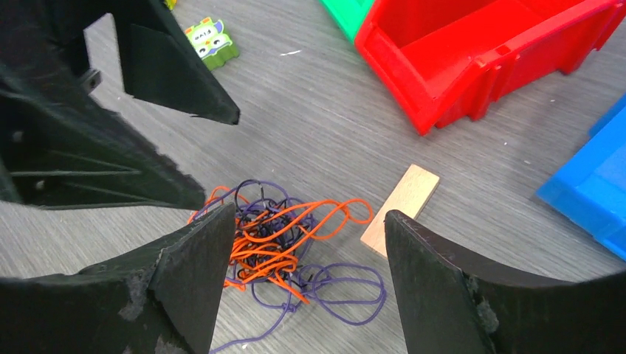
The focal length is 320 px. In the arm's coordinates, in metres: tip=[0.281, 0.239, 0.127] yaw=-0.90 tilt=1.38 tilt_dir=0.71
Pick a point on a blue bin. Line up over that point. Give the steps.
Blue bin: pixel (583, 191)
Where the gripper would land: (343, 267)
Gap right in the image ≈ 0.147 m
Gap up in the image ≈ 0.023 m
Image right, in the arm's axes = (cos(yaw), sin(yaw)) = (cos(-0.90), sin(-0.90)) = (0.622, -0.783)
Image up, in the arm's axes = (-sin(yaw), cos(yaw)) = (0.783, 0.622)
Move = gap right * image right + gap up * image up = 0.147 * (0.622, -0.783) + 0.023 * (0.783, 0.622) = (0.109, -0.101) m
Target = tip + move = (0.281, 0.239) + (0.109, -0.101) = (0.390, 0.138) m
Distance to move = sqrt(0.109^2 + (-0.101)^2) = 0.149 m
Lined up already (within 0.02 m)? 0.149 >= 0.02, so no
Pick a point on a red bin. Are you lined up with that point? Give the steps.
Red bin: pixel (452, 51)
Where the gripper would land: (343, 267)
Gap right in the image ≈ 0.116 m
Gap up in the image ≈ 0.196 m
Image right, in the arm's axes = (cos(yaw), sin(yaw)) = (cos(-0.90), sin(-0.90)) = (0.622, -0.783)
Image up, in the arm's axes = (-sin(yaw), cos(yaw)) = (0.783, 0.622)
Move = gap right * image right + gap up * image up = 0.116 * (0.622, -0.783) + 0.196 * (0.783, 0.622) = (0.226, 0.031) m
Target = tip + move = (0.281, 0.239) + (0.226, 0.031) = (0.507, 0.270) m
Distance to move = sqrt(0.226^2 + 0.031^2) = 0.228 m
Lined up (within 0.02 m)? 0.228 >= 0.02, so no
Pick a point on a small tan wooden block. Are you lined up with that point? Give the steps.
Small tan wooden block: pixel (410, 197)
Where the gripper would land: (343, 267)
Gap right in the image ≈ 0.056 m
Gap up in the image ≈ 0.046 m
Image right, in the arm's axes = (cos(yaw), sin(yaw)) = (cos(-0.90), sin(-0.90)) = (0.622, -0.783)
Image up, in the arm's axes = (-sin(yaw), cos(yaw)) = (0.783, 0.622)
Move = gap right * image right + gap up * image up = 0.056 * (0.622, -0.783) + 0.046 * (0.783, 0.622) = (0.071, -0.015) m
Target = tip + move = (0.281, 0.239) + (0.071, -0.015) = (0.352, 0.224) m
Distance to move = sqrt(0.071^2 + (-0.015)^2) = 0.073 m
Lined up (within 0.02 m)? 0.073 >= 0.02, so no
